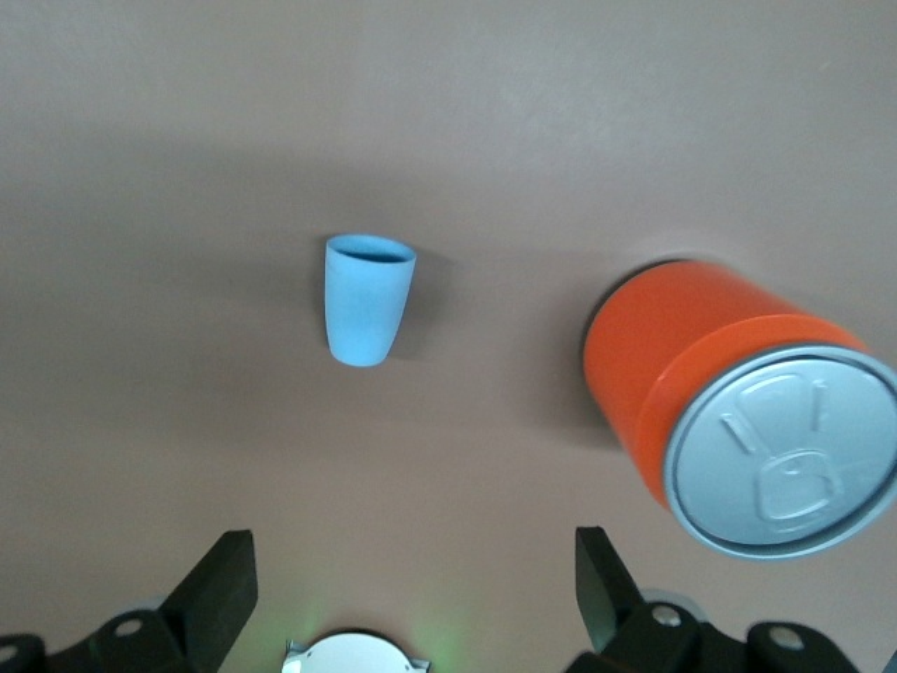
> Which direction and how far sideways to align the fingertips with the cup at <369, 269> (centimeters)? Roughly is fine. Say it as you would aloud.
Left by six centimetres
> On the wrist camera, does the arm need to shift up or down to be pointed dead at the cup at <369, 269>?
Up
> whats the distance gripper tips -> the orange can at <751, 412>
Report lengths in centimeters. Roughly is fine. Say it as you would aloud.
Twenty-eight centimetres
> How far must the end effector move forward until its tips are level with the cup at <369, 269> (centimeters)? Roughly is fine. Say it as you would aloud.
Thirty centimetres
